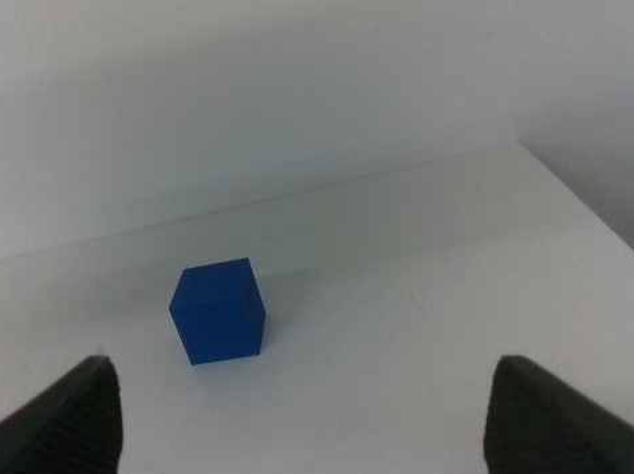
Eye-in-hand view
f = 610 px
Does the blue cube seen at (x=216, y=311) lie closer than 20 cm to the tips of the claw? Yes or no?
No.
